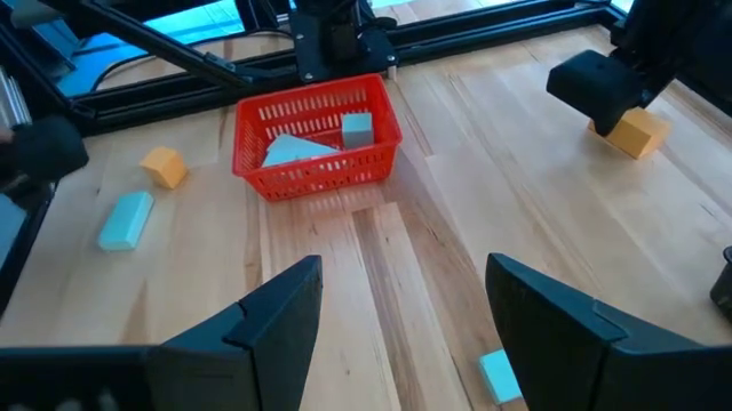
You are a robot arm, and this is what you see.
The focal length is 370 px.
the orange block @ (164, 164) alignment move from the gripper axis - Left 230 mm; down 39 mm
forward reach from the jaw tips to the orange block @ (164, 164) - 279 mm
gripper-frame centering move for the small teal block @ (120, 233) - Left 251 mm; down 91 mm
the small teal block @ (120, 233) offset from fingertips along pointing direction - 220 mm
